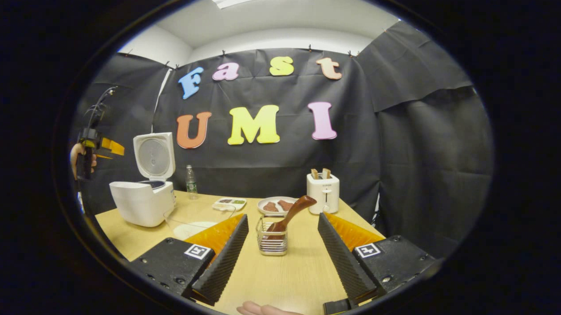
The bottle @ 190,179 has a depth from the camera of 0.695 metres.
The real-world distance between the white toaster @ 323,192 and the small divided tray @ 229,203 is approximately 0.471 metres.
The white toaster @ 323,192 is at a depth of 0.524 metres.
Seen from the camera, the small divided tray @ 229,203 lies at a depth of 0.667 metres.
The Euclidean distance from the bottle @ 190,179 to the wooden spoon @ 291,212 measures 0.679 metres.
Comparing the wooden spoon @ 291,212 with the surface at 262,126, the nearer to the camera is the wooden spoon @ 291,212.
The difference in camera distance, the surface at 345,201 minus the surface at 302,252, is 0.617 metres.
